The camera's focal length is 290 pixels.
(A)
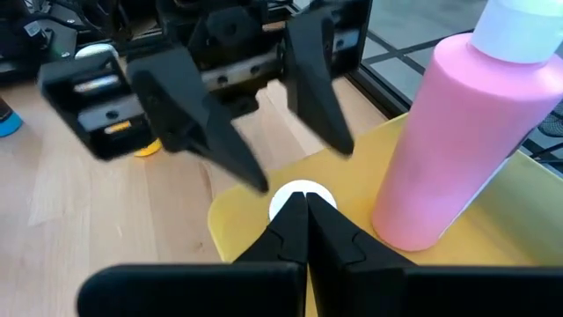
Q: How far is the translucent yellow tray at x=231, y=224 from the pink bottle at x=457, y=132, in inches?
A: 4.7 in
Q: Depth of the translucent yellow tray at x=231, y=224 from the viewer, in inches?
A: 6.2 in
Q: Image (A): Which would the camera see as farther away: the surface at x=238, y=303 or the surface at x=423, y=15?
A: the surface at x=423, y=15
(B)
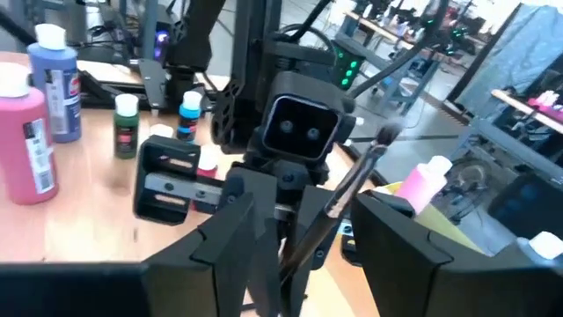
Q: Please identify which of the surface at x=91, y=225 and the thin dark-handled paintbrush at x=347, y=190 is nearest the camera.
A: the thin dark-handled paintbrush at x=347, y=190
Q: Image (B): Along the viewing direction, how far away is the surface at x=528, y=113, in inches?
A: 93.3 in
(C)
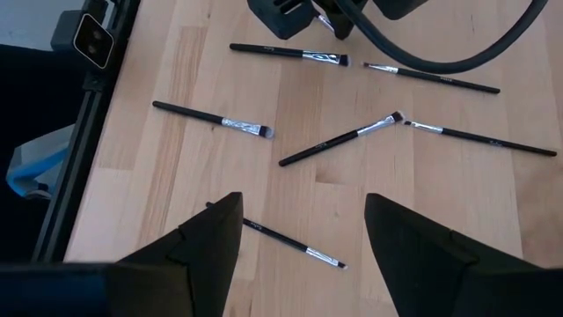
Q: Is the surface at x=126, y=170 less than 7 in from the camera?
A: no
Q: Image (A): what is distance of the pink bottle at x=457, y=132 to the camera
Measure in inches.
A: 4.7 in
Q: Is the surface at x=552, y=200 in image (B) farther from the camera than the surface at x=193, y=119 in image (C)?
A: yes
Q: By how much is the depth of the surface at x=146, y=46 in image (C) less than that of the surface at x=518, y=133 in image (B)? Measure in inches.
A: 93.5 in
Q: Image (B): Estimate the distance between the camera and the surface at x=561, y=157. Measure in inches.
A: 92.5 in
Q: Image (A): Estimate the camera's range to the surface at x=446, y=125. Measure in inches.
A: 4.8 in
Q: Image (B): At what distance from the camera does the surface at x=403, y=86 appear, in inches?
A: 143.3 in
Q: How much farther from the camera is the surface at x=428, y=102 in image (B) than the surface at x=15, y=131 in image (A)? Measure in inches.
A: 170.2 in
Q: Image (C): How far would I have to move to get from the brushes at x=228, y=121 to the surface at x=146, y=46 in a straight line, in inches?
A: 5.7 in
